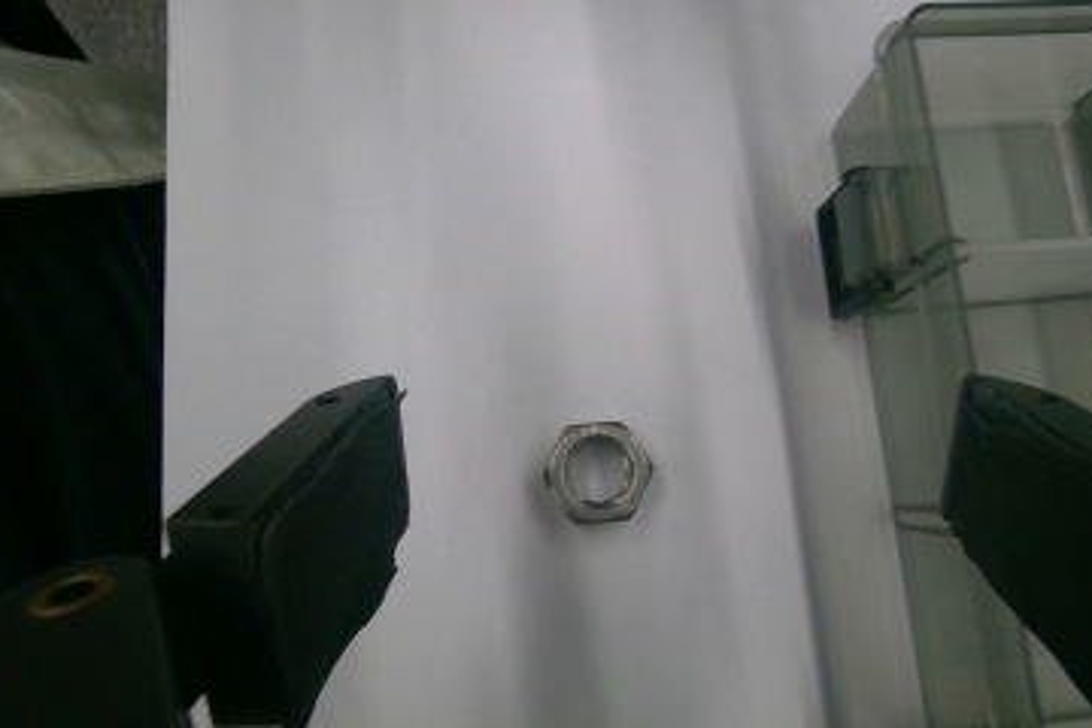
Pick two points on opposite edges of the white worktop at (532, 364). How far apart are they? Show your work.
Physical size: about 16.2 cm
Endpoints: (168, 364), (866, 364)
Size in the image = 866 - 168 = 698 px
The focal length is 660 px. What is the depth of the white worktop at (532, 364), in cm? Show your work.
Distance = focal length * physical size / size in the image = 660 * 16.2 / 698 = 15.3 cm
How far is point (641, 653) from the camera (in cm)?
14.5
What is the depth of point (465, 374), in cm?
15.2
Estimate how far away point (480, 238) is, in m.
0.157
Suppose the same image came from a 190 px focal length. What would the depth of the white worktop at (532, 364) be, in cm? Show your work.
Distance = focal length * physical size / size in the image = 190 * 16.2 / 698 = 4.4 cm
